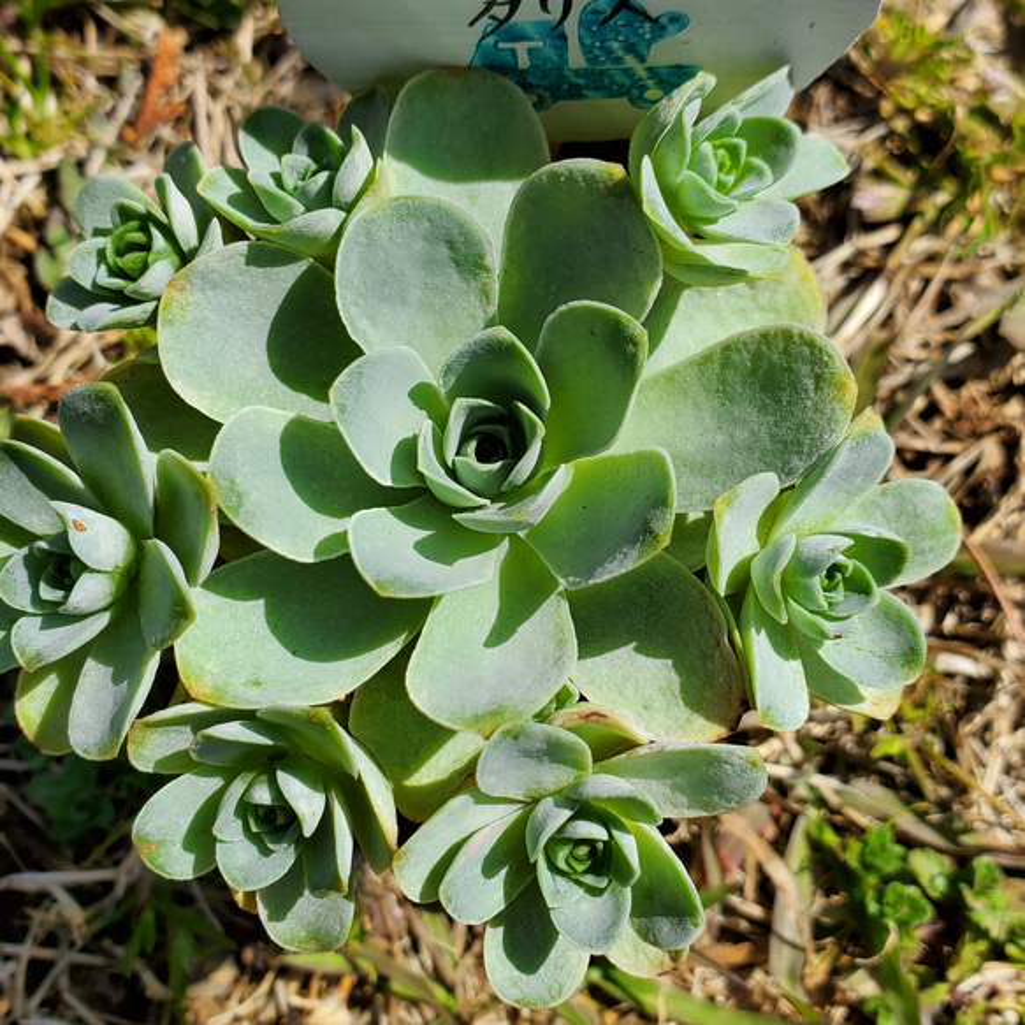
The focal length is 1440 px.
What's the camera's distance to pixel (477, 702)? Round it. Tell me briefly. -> In camera coordinates, pixel (477, 702) has a depth of 22 cm.
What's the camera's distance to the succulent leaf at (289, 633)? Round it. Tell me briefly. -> In camera coordinates, the succulent leaf at (289, 633) has a depth of 23 cm.
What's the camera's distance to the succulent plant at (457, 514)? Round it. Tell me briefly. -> In camera coordinates, the succulent plant at (457, 514) has a depth of 22 cm.
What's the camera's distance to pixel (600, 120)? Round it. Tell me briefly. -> In camera coordinates, pixel (600, 120) has a depth of 27 cm.
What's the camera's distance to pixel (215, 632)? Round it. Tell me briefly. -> In camera coordinates, pixel (215, 632) has a depth of 23 cm.
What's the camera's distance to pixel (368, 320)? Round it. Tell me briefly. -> In camera coordinates, pixel (368, 320) has a depth of 23 cm.
